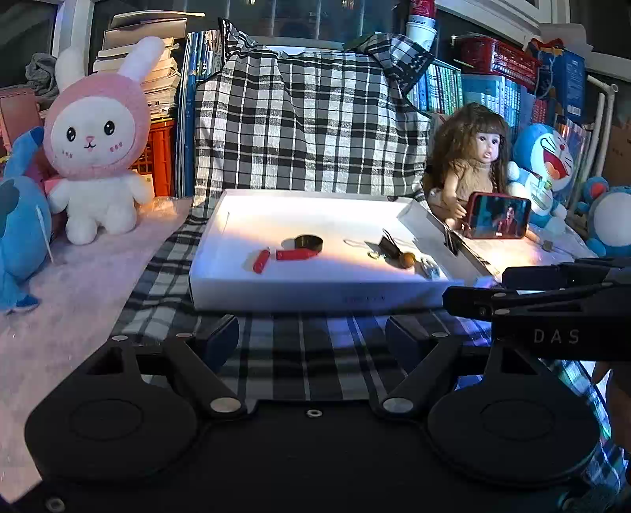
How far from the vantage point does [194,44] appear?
0.363 metres

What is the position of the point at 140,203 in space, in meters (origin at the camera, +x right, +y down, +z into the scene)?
(-0.265, -0.069, 0.392)

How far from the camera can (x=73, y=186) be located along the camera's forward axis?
0.304m

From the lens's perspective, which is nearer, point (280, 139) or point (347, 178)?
point (280, 139)

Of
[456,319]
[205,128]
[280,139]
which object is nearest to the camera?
[456,319]

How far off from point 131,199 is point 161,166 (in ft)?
0.287

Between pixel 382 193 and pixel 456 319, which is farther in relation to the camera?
pixel 382 193

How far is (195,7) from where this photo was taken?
0.536 m

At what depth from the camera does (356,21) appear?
2.038 feet

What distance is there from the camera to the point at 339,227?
1.330 feet

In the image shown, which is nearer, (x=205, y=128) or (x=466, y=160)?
(x=205, y=128)

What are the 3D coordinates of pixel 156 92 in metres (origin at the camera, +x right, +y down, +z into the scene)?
(-0.244, -0.243, 0.365)

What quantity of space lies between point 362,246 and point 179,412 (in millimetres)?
329

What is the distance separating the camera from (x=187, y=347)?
0.085m

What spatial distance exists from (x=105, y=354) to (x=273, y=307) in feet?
0.582

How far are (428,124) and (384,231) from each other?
0.218 meters

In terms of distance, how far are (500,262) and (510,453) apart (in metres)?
0.415

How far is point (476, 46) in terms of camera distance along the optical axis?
50.4 centimetres

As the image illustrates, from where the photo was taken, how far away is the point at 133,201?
384 mm

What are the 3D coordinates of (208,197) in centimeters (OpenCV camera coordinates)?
(-15.7, -7.7, 41.9)

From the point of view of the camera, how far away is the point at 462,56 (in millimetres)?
571

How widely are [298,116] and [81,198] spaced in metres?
0.354

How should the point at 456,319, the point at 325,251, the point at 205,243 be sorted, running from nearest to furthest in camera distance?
1. the point at 456,319
2. the point at 205,243
3. the point at 325,251
